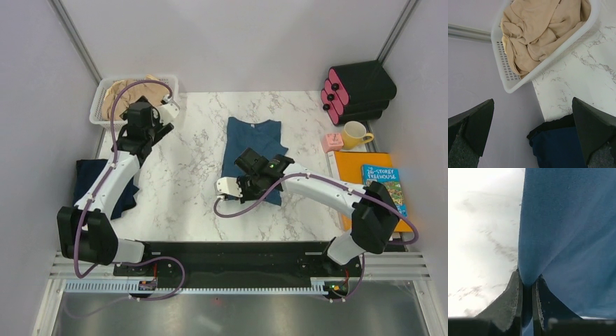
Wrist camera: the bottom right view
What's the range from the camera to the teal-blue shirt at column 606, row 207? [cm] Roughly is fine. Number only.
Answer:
21
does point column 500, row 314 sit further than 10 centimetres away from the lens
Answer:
No
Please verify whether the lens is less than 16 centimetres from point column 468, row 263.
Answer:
No
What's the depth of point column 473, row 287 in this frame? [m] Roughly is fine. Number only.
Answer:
0.25
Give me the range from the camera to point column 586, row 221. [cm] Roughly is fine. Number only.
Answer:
21
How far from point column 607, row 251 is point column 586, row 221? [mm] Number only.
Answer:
65
